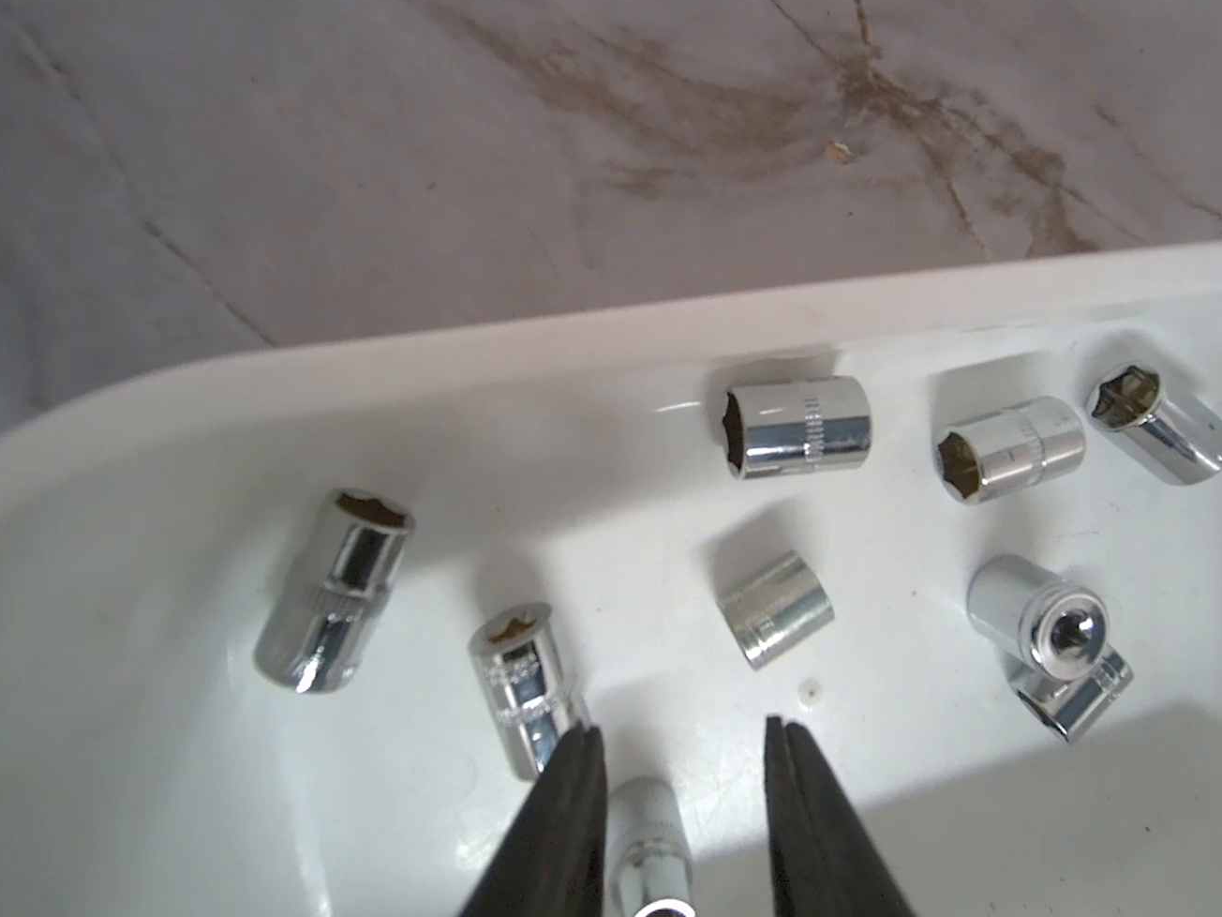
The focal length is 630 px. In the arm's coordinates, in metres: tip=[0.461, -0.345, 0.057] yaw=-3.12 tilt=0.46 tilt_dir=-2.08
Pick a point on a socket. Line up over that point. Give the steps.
Socket: pixel (651, 847)
Spot straight below the gripper: (652, 658)
Offset right in the picture ≈ -0.002 m
Offset up in the picture ≈ -0.032 m
Picture right, in the arm's axes = (cos(yaw), sin(yaw)) = (cos(-3.12), sin(-3.12)) = (-1.000, -0.022)
Picture up, in the arm's axes = (-sin(yaw), cos(yaw)) = (0.022, -1.000)
Move = offset right × picture right + offset up × picture up = -0.002 × (-1.000, -0.022) + (-0.032) × (0.022, -1.000) = (0.001, 0.032) m
Target = tip + move = (0.461, -0.345) + (0.001, 0.032) = (0.462, -0.313) m
Distance to move = √(0.001² + 0.032²) = 0.032 m
Lined up already (within 0.02 m)? 0.032 ≥ 0.02, so no
